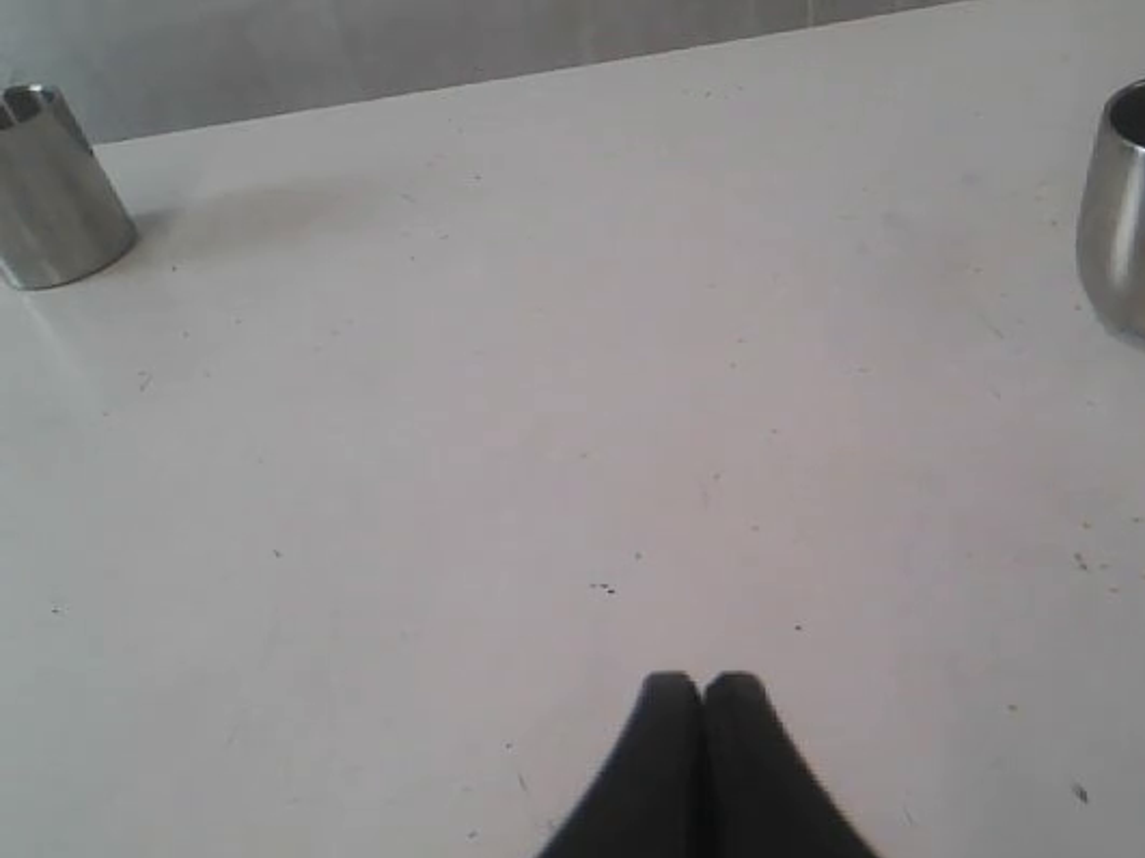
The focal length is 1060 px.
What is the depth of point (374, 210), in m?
0.564
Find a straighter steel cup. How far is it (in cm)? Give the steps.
Position in the image: (54, 186)
Endpoints: (70, 111), (70, 283)
Size in pixels = 283 − 111 = 172 px
True size ≈ 8.4 cm
Distance from the camera = focal length × true size / size in pixels = 1060 × 8.4 / 172 = 51.8 cm
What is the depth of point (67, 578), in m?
0.359
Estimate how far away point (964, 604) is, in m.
0.296
